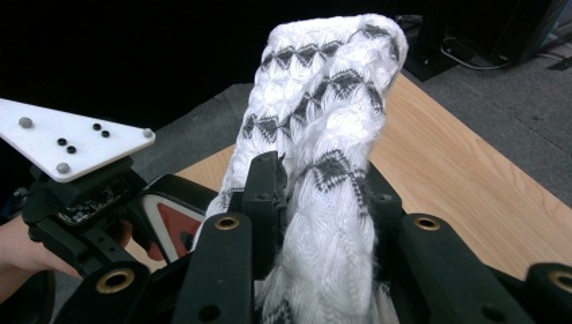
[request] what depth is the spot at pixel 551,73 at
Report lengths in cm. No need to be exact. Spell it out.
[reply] One hundred twenty-five centimetres
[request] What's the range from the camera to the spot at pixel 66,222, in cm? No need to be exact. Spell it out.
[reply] Eighteen centimetres
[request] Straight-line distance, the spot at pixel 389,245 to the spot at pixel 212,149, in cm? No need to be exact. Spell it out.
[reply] One hundred twenty-one centimetres
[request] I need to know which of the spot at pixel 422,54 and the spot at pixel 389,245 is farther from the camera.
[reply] The spot at pixel 422,54
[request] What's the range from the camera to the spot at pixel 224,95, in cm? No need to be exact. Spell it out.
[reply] One hundred thirty-nine centimetres
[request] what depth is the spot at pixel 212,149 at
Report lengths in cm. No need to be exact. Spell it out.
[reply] One hundred twenty-three centimetres
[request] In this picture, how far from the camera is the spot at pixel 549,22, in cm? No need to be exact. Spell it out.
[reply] One hundred ten centimetres
